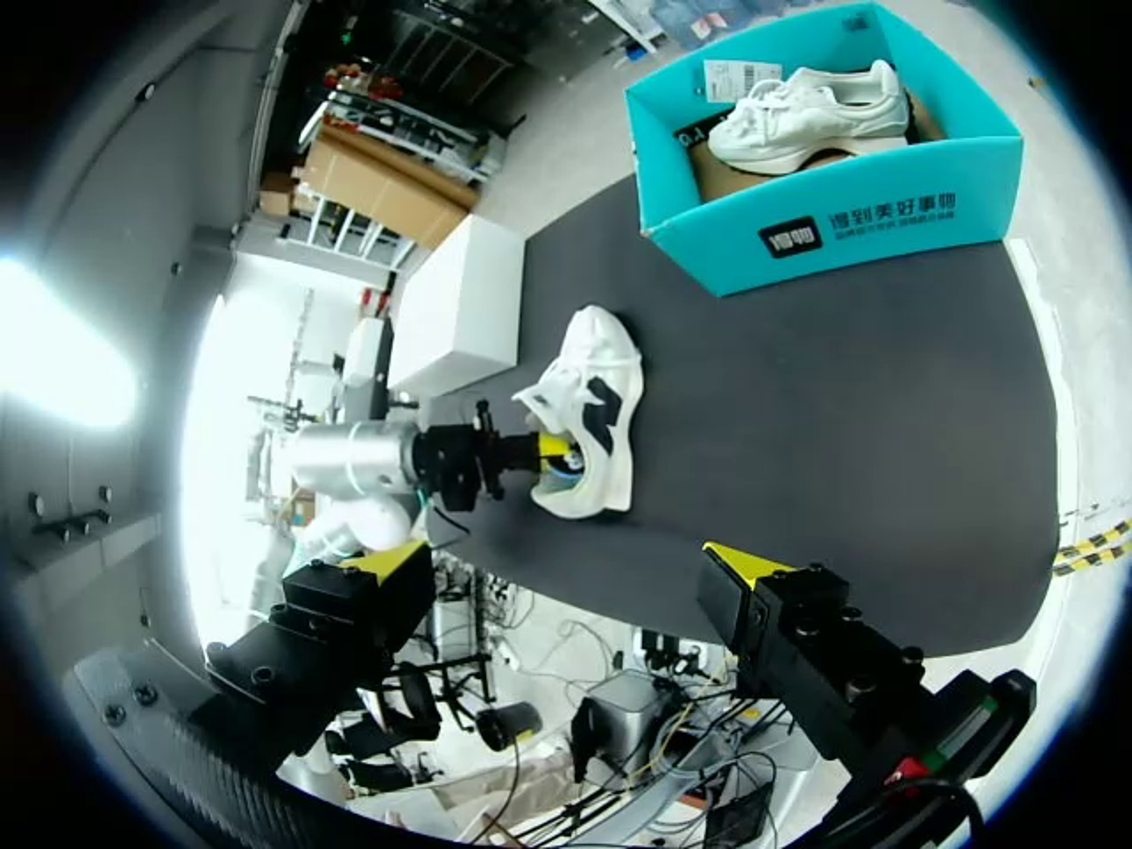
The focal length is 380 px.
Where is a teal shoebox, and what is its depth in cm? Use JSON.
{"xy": [745, 229], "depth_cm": 27.9}
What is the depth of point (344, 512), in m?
0.446
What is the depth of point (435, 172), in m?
2.733
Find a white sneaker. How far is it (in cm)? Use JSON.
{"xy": [584, 398], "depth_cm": 45.0}
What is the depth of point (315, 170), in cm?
228.3
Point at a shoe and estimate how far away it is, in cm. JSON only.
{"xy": [749, 140], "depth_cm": 32.3}
